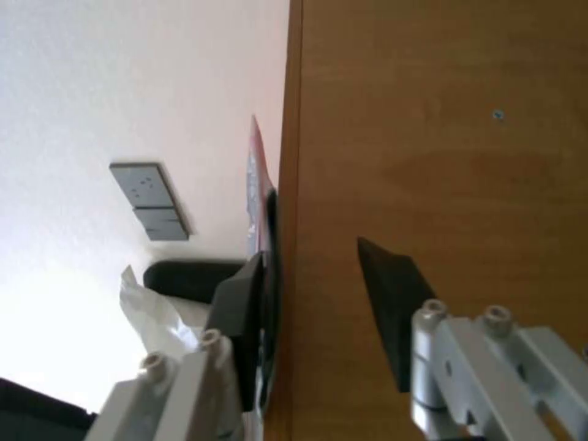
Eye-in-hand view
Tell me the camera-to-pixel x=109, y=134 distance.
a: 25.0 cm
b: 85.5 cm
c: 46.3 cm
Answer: c
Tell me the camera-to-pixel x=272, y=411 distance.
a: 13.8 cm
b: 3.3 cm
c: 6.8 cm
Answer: a
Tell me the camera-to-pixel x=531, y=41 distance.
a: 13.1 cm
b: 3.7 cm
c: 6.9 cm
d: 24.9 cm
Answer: d
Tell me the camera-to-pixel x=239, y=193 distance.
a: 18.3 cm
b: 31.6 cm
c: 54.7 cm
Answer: c
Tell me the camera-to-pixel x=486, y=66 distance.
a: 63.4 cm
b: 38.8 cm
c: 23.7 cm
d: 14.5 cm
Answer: c
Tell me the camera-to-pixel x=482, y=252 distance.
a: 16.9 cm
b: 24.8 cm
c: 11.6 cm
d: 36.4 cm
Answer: a
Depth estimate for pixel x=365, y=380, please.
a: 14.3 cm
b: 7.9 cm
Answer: a
